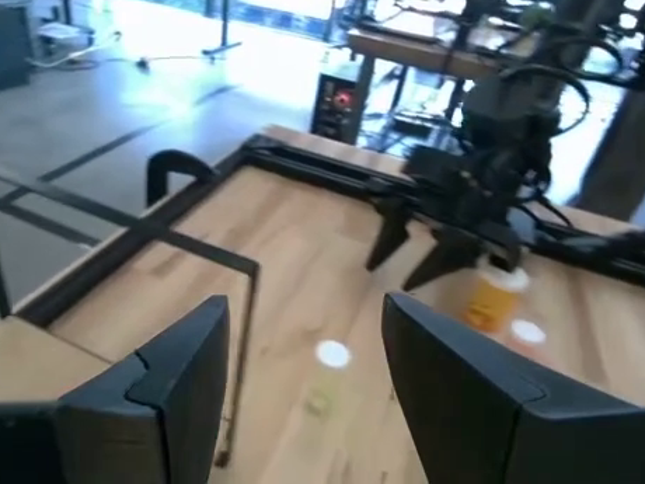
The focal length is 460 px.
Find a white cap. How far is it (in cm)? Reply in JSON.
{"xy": [333, 352], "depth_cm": 34.2}
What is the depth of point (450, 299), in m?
0.508
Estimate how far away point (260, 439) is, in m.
0.344
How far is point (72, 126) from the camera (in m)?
2.727
